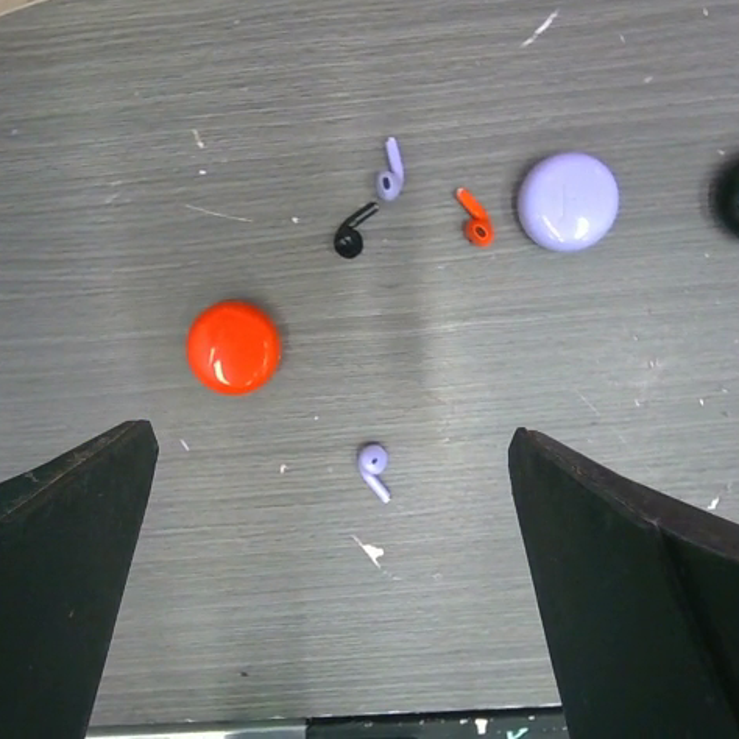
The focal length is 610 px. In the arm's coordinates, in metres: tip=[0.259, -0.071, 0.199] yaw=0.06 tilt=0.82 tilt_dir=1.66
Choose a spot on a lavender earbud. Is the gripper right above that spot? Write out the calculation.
Lavender earbud: pixel (371, 454)
Going straight down, the gripper lands at: (343, 378)
Gap right in the image ≈ 0.016 m
Gap up in the image ≈ -0.041 m
Image right, in the arm's axes = (cos(yaw), sin(yaw)) = (cos(0.06), sin(0.06)) = (0.998, 0.060)
Image up, in the arm's axes = (-sin(yaw), cos(yaw)) = (-0.060, 0.998)
Move = gap right × image right + gap up × image up = 0.016 × (0.998, 0.060) + (-0.041) × (-0.060, 0.998) = (0.018, -0.040) m
New position = tip + move = (0.259, -0.071) + (0.018, -0.040) = (0.277, -0.111) m
Distance to move = √(0.018² + (-0.040)²) = 0.044 m
Lined up (within 0.02 m)? 0.044 ≥ 0.02, so no
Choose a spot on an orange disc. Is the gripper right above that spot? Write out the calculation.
Orange disc: pixel (233, 342)
Going straight down, the gripper lands at: (343, 378)
Gap right in the image ≈ -0.056 m
Gap up in the image ≈ 0.018 m
Image right, in the arm's axes = (cos(yaw), sin(yaw)) = (cos(0.06), sin(0.06)) = (0.998, 0.060)
Image up, in the arm's axes = (-sin(yaw), cos(yaw)) = (-0.060, 0.998)
Move = gap right × image right + gap up × image up = -0.056 × (0.998, 0.060) + 0.018 × (-0.060, 0.998) = (-0.057, 0.015) m
New position = tip + move = (0.259, -0.071) + (-0.057, 0.015) = (0.202, -0.056) m
Distance to move = √((-0.057)² + 0.015²) = 0.059 m
Lined up (within 0.02 m)? 0.059 ≥ 0.02, so no
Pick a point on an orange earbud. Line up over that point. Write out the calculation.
Orange earbud: pixel (479, 231)
Going straight down, the gripper lands at: (343, 378)
Gap right in the image ≈ 0.070 m
Gap up in the image ≈ 0.077 m
Image right, in the arm's axes = (cos(yaw), sin(yaw)) = (cos(0.06), sin(0.06)) = (0.998, 0.060)
Image up, in the arm's axes = (-sin(yaw), cos(yaw)) = (-0.060, 0.998)
Move = gap right × image right + gap up × image up = 0.070 × (0.998, 0.060) + 0.077 × (-0.060, 0.998) = (0.065, 0.081) m
New position = tip + move = (0.259, -0.071) + (0.065, 0.081) = (0.324, 0.010) m
Distance to move = √(0.065² + 0.081²) = 0.104 m
Lined up before moving (within 0.02 m)? 0.104 ≥ 0.02, so no
